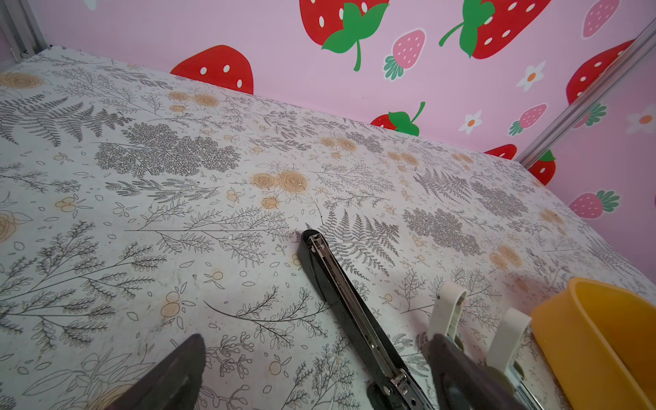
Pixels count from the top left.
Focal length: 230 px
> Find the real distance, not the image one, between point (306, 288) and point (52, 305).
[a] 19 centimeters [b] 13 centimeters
[a]
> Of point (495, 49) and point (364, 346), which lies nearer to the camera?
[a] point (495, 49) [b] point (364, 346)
[b]
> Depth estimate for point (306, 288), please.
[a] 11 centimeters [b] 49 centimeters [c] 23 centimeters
[c]
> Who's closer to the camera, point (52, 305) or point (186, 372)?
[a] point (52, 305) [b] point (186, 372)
[b]
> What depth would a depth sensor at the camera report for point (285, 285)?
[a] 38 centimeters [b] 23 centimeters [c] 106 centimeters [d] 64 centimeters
[b]
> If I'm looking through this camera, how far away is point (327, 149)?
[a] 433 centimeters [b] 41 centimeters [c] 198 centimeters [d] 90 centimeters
[b]
